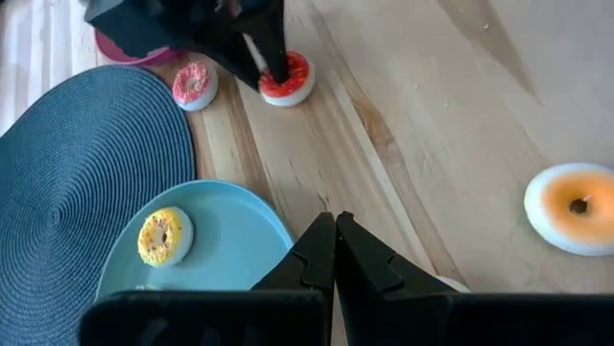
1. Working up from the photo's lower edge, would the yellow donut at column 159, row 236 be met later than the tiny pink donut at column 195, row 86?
No
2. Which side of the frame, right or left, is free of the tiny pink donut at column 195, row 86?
Right
